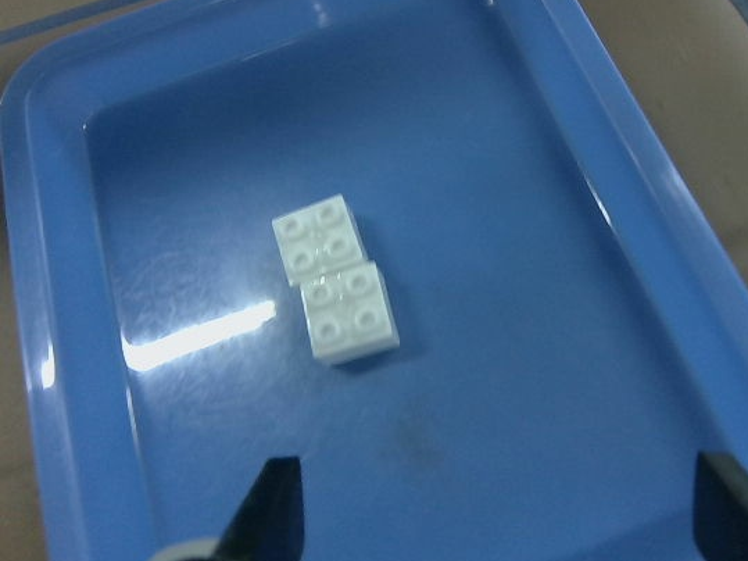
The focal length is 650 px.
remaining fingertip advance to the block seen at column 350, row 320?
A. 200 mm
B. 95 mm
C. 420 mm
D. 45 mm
B
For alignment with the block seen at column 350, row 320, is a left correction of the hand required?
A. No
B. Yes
B
